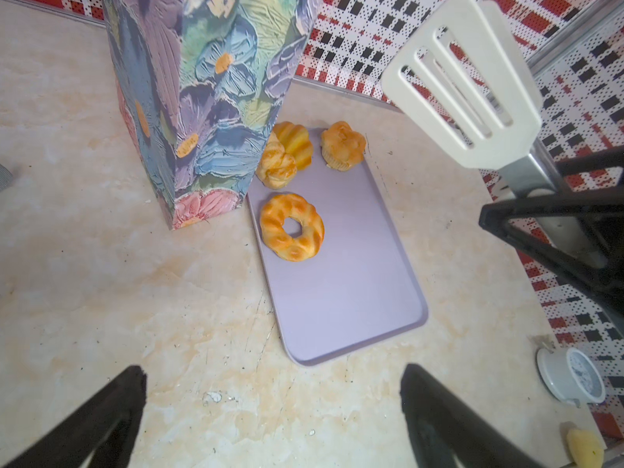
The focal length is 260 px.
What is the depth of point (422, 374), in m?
0.085
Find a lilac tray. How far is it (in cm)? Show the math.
Pixel: (349, 298)
Opposite edges: (299, 172), (363, 346)
Span in pixels = sqrt((363 - 299)^2 + (346 - 172)^2) = 185 px
True span ≈ 28.4 cm
Distance from the camera = focal length * true span / span in pixels = 260 * 28.4 / 185 = 39.9 cm
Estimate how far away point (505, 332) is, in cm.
49.2
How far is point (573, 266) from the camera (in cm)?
14.7
